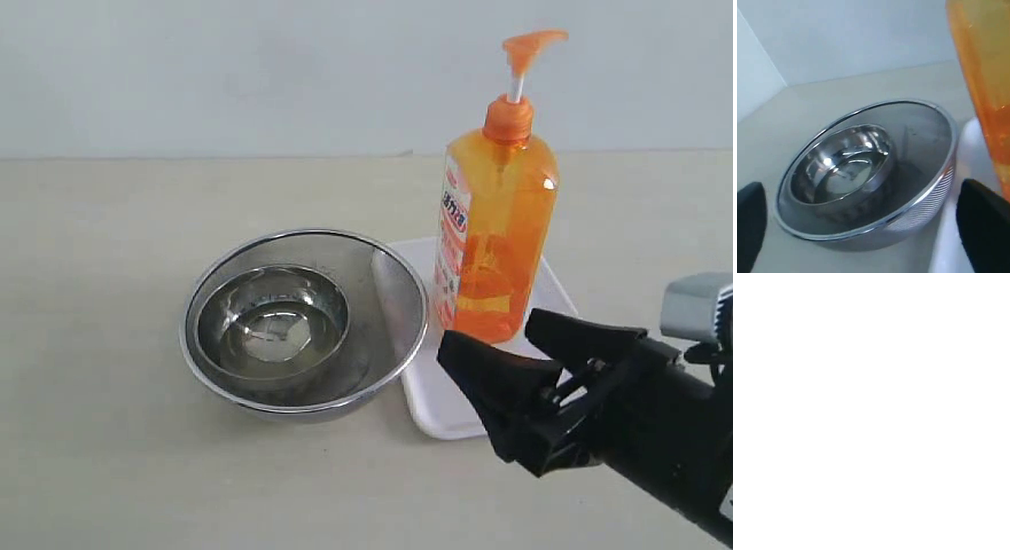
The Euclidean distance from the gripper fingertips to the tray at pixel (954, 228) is 4.4 cm.
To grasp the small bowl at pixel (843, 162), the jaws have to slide left.
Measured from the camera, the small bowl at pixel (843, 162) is 37.6 cm away.
